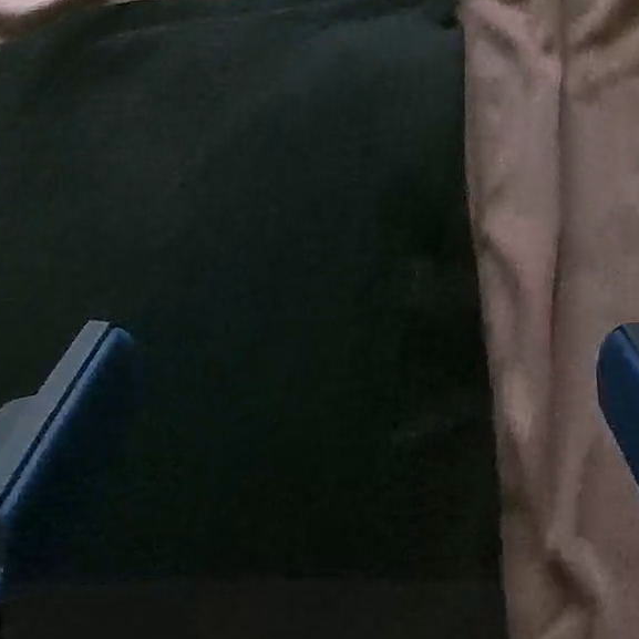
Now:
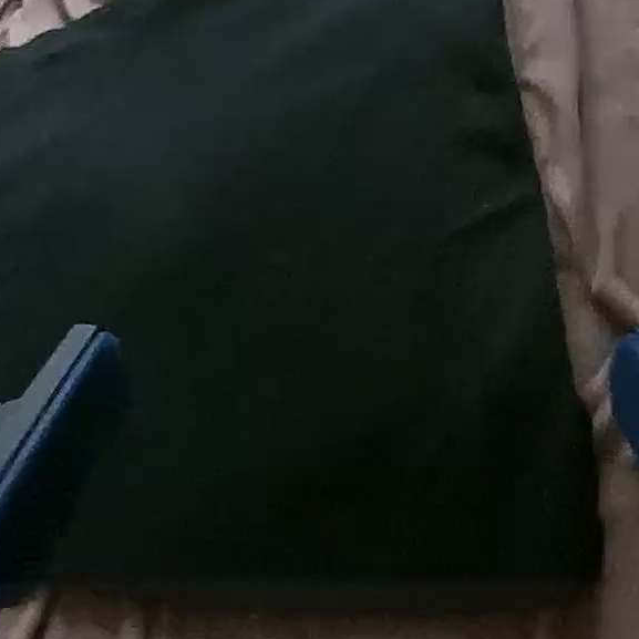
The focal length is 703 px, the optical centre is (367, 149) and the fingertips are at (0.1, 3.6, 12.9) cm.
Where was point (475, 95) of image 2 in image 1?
[421, 256]
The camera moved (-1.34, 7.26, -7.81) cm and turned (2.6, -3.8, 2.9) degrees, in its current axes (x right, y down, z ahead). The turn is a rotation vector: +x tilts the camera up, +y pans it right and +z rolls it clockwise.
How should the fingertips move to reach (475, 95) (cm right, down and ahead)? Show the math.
Same point in image 1: (421, 256)
Lens distortion: small
Without the rotation = (421, 256) rotated by (-2.6, 3.8, -2.9) degrees = (475, 286)
Shift in y = 286 − 95 = 191 px
Pixels from centre = 286 − 149 = 137 px
Depth = (focal length × move down − pixels from centre × move ahead) / shift = (703 × 7.26 − 137 × (-7.81)) / 191 = (5103.78 − (-1069.97)) / 191 = 6173.75 / 191 = 32.3 cm
Right of the camera = (x − centre x) × depth / focal length = (475 − 367) × 32.3 / 703 = 5.0 cm
Down from the camera = (y − centre y) × depth / focal length = (95 − 149) × 32.3 / 703 = -2.5 cm
From the fingertips = (right, down, depth) − fingertips = (5.0, -2.5, 32.3) − (0.1, 3.6, 12.9) = (4.9, -6.1, 19.4) cm
Between the fingers? no
